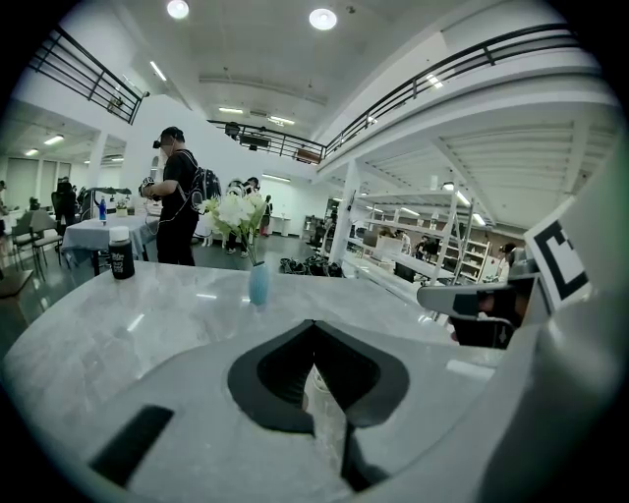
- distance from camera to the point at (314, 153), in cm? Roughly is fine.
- Estimated at 473 cm.
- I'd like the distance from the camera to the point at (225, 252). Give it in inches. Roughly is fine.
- 107 in or so.
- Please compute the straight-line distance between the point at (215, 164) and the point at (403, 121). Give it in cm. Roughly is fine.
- About 361 cm apart.
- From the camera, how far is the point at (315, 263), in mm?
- 2726 mm from the camera.
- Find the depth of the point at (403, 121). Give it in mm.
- Around 1567 mm.
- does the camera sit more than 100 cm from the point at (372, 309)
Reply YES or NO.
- NO.
